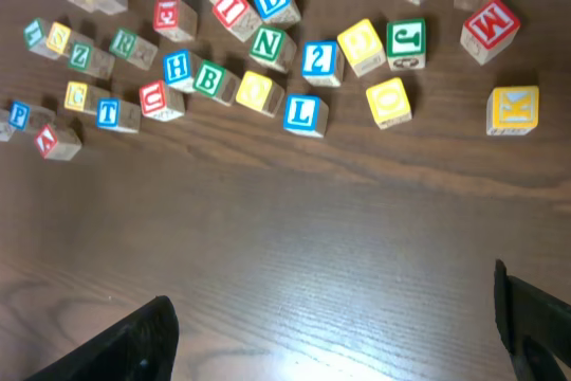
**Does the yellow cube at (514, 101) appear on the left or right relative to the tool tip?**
Right!

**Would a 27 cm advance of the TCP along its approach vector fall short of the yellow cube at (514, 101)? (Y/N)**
N

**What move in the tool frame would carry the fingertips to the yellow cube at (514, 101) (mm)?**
137 mm right, 26 mm up, 182 mm forward.

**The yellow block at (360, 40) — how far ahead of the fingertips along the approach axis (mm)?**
Roughly 238 mm.

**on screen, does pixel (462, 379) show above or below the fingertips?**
Below.

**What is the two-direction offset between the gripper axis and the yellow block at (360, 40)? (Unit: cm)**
2.8 cm right, 6.5 cm up.

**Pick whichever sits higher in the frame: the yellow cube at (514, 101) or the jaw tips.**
The yellow cube at (514, 101).

